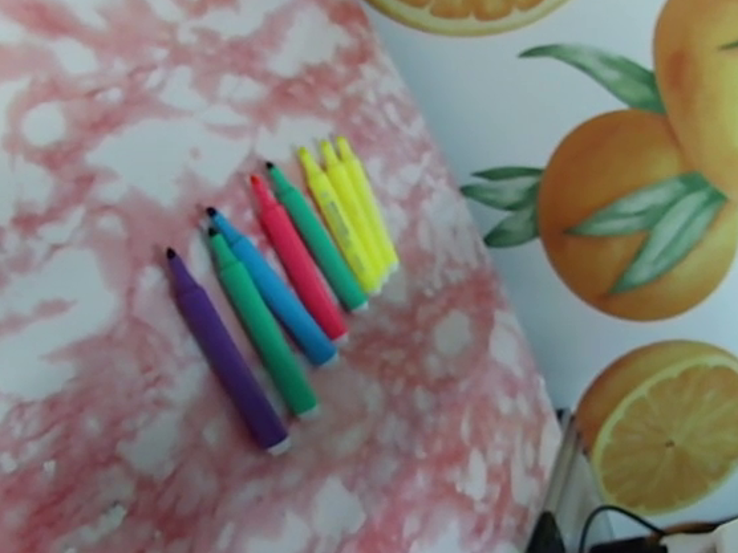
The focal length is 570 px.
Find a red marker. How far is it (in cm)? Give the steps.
Pixel: (296, 261)
Edges: (252, 177), (338, 340)
Size in pixels = √((338 − 252)² + (340 − 177)²) = 184 px
True size ≈ 11.8 cm
Distance from the camera = focal length × true size / size in pixels = 570 × 11.8 / 184 = 36.6 cm
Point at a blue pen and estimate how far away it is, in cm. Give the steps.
Pixel: (282, 300)
Edges: (211, 208), (328, 361)
Size in pixels = √((328 − 211)² + (361 − 208)²) = 193 px
True size ≈ 11.7 cm
Distance from the camera = focal length × true size / size in pixels = 570 × 11.7 / 193 = 34.6 cm
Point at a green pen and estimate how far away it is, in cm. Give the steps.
Pixel: (278, 358)
Edges: (208, 233), (310, 415)
Size in pixels = √((310 − 208)² + (415 − 233)²) = 209 px
True size ≈ 11.8 cm
Distance from the camera = focal length × true size / size in pixels = 570 × 11.8 / 209 = 32.2 cm
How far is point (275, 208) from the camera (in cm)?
34.7
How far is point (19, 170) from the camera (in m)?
0.222
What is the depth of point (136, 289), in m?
0.265
